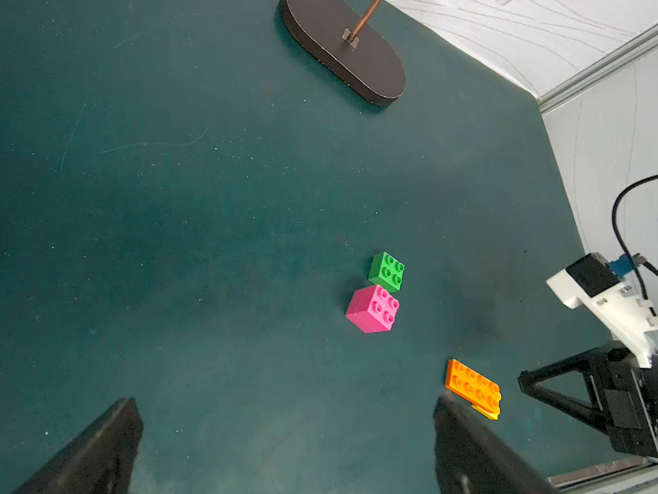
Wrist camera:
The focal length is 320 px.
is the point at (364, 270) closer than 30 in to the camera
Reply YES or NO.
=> YES
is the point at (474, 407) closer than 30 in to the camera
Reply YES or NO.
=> YES
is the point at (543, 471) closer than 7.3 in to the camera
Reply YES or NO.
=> NO
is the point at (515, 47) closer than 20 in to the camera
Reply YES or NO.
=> NO
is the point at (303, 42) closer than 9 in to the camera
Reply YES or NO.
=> NO
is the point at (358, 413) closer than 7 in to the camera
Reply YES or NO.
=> NO
